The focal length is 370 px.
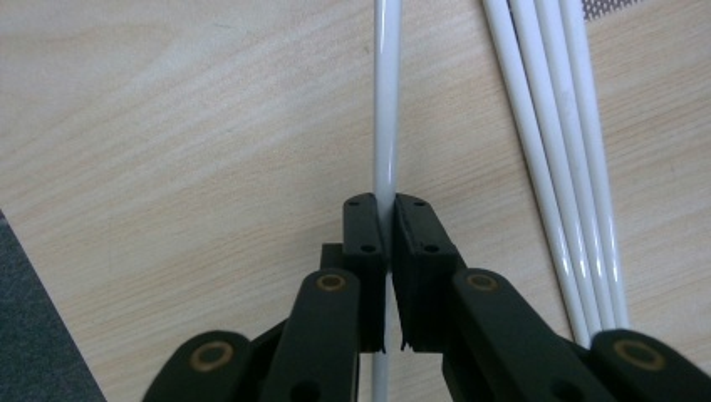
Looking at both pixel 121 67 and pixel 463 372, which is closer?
pixel 463 372

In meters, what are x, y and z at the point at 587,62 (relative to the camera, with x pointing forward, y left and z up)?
(0.127, -0.082, 0.049)

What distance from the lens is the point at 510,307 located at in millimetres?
64

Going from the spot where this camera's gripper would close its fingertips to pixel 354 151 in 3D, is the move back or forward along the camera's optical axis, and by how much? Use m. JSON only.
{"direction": "forward", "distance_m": 0.020}

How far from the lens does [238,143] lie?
0.431 feet

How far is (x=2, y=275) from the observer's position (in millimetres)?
761

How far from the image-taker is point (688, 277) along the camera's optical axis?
0.480ft

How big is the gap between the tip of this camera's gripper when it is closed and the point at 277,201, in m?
0.045

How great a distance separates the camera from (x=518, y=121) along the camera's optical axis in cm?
13.1

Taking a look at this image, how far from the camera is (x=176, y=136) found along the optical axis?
13.0cm

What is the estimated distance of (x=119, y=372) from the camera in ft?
0.472

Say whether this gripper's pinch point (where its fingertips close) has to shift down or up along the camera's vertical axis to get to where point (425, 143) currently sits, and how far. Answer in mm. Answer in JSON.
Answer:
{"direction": "up", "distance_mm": 29}

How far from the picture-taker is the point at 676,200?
0.462ft

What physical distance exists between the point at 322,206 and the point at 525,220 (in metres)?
0.078

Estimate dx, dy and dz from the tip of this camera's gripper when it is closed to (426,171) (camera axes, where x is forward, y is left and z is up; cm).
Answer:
(2.2, -1.7, 1.9)

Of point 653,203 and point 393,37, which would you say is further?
point 653,203

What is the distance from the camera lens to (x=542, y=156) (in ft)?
0.433

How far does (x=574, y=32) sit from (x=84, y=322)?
0.691 feet

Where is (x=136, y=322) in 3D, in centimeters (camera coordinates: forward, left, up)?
(14.1, 8.5, -4.7)

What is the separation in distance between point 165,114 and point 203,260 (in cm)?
5.5

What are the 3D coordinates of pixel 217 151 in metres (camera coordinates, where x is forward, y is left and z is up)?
(0.132, 0.050, 0.018)

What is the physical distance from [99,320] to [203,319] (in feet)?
0.132

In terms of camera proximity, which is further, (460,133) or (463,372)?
(460,133)

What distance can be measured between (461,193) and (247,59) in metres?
0.092

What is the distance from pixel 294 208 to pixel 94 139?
7.5 centimetres
